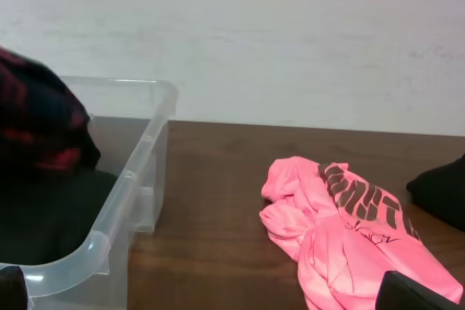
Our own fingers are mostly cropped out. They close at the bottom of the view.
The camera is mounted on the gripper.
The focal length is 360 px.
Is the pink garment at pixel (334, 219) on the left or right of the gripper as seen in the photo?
That's right.

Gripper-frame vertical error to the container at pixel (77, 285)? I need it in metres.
The up/down offset of the container at pixel (77, 285) from the tool axis, in the gripper frame, is 0.036 m down.

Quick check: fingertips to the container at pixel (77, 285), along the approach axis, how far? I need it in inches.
Roughly 1.7 in.

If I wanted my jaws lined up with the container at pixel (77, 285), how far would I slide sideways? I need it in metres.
That's 0.053 m left.

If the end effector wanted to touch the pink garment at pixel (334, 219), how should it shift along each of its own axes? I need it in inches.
It's 4.8 in right, 4.3 in down and 8.3 in forward.

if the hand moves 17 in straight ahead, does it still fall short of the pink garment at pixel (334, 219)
no

